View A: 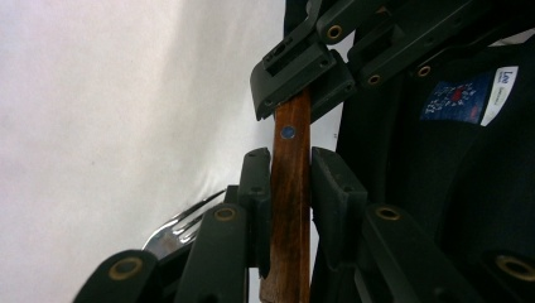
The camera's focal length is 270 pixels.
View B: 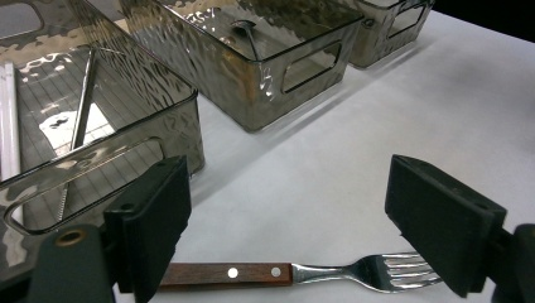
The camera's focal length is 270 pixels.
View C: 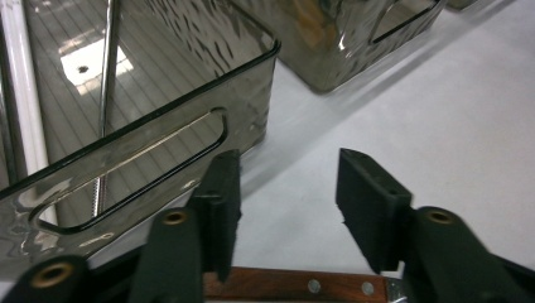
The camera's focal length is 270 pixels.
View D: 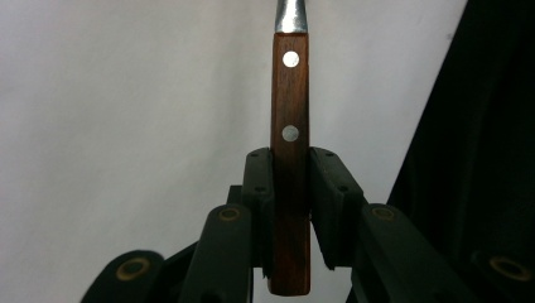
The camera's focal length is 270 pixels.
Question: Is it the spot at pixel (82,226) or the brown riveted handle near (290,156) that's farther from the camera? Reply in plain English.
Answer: Checking the spot at pixel (82,226) against the brown riveted handle near (290,156), the farther from the camera turns out to be the spot at pixel (82,226).

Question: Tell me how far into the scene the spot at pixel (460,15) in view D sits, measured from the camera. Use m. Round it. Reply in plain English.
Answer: In camera coordinates, the spot at pixel (460,15) in view D has a depth of 0.16 meters.

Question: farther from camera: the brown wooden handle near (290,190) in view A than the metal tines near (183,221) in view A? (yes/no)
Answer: no

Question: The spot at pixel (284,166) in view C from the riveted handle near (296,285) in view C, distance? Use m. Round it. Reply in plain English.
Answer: As the crow flies, the spot at pixel (284,166) in view C to the riveted handle near (296,285) in view C is 0.07 meters.

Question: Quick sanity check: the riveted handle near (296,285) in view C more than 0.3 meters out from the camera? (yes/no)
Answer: no

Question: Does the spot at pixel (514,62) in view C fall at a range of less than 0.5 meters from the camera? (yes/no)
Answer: yes

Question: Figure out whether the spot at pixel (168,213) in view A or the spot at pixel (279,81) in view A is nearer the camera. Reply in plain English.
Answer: Of the spot at pixel (279,81) in view A and the spot at pixel (168,213) in view A, the shallower in depth is the spot at pixel (279,81) in view A.

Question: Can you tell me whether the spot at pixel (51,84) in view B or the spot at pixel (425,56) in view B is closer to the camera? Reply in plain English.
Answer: The spot at pixel (51,84) in view B and the spot at pixel (425,56) in view B differ in depth, and the closer of them is the spot at pixel (51,84) in view B.

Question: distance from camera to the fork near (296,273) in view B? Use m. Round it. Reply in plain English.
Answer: Seen from the camera, the fork near (296,273) in view B lies at a depth of 0.18 meters.

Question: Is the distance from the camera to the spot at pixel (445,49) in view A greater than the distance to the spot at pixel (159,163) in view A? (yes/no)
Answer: no

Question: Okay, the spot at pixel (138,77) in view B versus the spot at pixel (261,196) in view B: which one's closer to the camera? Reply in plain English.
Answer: Of the spot at pixel (138,77) in view B and the spot at pixel (261,196) in view B, nearest the camera position is the spot at pixel (261,196) in view B.

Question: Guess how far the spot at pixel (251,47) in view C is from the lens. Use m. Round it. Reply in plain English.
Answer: The range from the camera to the spot at pixel (251,47) in view C is 0.14 meters.

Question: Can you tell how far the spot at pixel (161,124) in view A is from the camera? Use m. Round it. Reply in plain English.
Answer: The camera sees the spot at pixel (161,124) in view A at a depth of 0.16 meters.

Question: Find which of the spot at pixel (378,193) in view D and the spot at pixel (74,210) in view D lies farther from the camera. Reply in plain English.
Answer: From the camera's viewpoint, the farther of the spot at pixel (378,193) in view D and the spot at pixel (74,210) in view D is the spot at pixel (378,193) in view D.

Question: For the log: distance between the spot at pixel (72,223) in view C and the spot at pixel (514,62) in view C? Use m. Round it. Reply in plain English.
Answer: The spot at pixel (514,62) in view C lies at a distance from the spot at pixel (72,223) in view C of about 0.35 meters.

